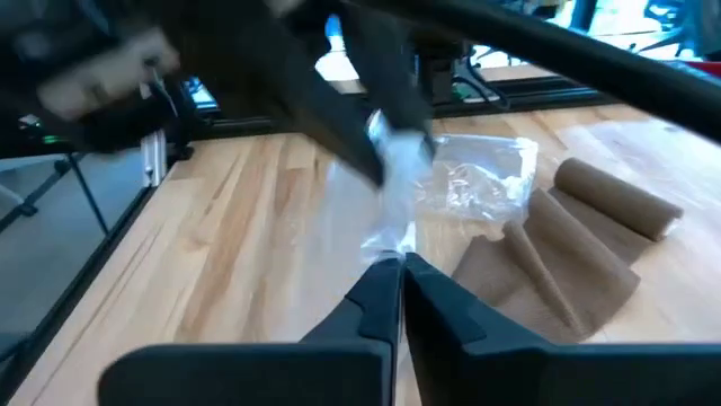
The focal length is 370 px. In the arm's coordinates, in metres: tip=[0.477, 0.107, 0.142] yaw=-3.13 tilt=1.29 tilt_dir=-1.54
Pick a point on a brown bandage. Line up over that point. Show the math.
Brown bandage: pixel (575, 244)
Spot straight below the gripper: below the image
Gap right in the image ≈ 0.148 m
Gap up in the image ≈ 0.138 m
Image right, in the arm's axes = (cos(yaw), sin(yaw)) = (cos(-3.13), sin(-3.13)) = (-1.000, -0.012)
Image up, in the arm's axes = (-sin(yaw), cos(yaw)) = (0.012, -1.000)
Move = gap right × image right + gap up × image up = 0.148 × (-1.000, -0.012) + 0.138 × (0.012, -1.000) = (-0.146, -0.140) m
Target = tip + move = (0.477, 0.107) + (-0.146, -0.140) = (0.331, -0.033) m
Distance to move = √((-0.146)² + (-0.140)²) = 0.202 m
Already lined up (within 0.02 m)? 0.202 ≥ 0.02, so no
